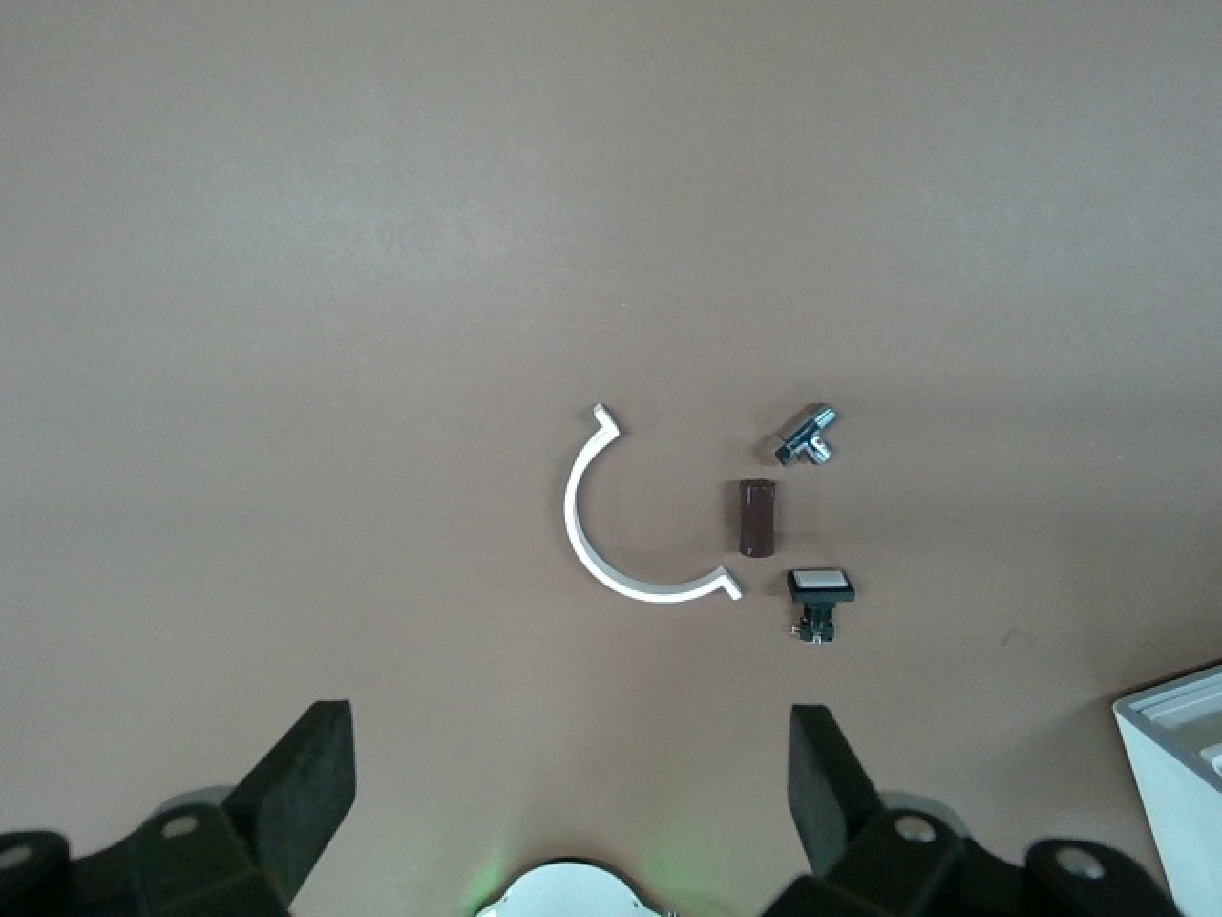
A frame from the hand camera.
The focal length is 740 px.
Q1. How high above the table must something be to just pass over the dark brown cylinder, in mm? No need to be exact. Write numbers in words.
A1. Twenty-five millimetres

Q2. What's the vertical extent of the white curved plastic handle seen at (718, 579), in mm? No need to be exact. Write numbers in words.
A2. Twenty-three millimetres

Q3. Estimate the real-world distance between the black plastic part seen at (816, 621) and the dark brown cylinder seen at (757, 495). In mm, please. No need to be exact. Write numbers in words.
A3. One hundred twenty-five millimetres

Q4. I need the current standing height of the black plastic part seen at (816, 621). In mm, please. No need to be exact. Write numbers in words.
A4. Thirty-three millimetres

